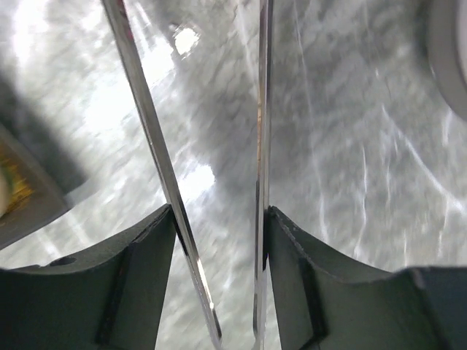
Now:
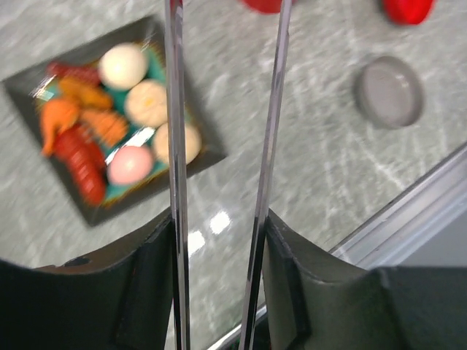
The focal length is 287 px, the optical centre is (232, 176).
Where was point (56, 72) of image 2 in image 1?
out of view
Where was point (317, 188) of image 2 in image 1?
hidden
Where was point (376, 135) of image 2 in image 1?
[465, 135]
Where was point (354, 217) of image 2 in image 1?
hidden
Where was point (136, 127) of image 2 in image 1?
out of view
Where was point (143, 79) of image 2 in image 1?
out of view
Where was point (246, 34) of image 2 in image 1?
out of view
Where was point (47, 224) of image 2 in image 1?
out of view
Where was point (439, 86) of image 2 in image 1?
out of view
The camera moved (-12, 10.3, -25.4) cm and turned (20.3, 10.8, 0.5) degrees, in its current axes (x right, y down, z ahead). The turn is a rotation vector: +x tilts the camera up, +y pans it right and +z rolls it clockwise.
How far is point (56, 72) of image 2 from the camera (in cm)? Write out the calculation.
In image 1: out of view, so can't triangulate
Depth by eye ≈ 33.6 cm
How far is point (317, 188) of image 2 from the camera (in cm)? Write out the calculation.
In image 1: hidden, so can't triangulate
Depth by eye ≈ 43.7 cm
